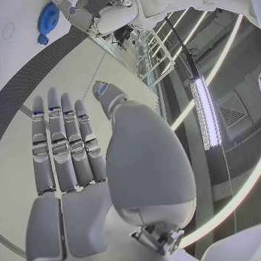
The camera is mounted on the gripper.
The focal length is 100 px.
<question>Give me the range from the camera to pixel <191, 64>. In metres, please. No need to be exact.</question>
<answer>approx. 0.58 m</answer>
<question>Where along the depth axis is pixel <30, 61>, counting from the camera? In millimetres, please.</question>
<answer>approx. 134 mm</answer>
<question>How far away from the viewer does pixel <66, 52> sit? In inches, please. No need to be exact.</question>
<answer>approx. 14 in</answer>
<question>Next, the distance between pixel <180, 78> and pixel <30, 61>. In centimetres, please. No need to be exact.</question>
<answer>approx. 276 cm</answer>
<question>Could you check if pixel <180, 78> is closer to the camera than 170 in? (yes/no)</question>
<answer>yes</answer>
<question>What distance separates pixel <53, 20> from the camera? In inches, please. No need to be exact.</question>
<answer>approx. 4 in</answer>
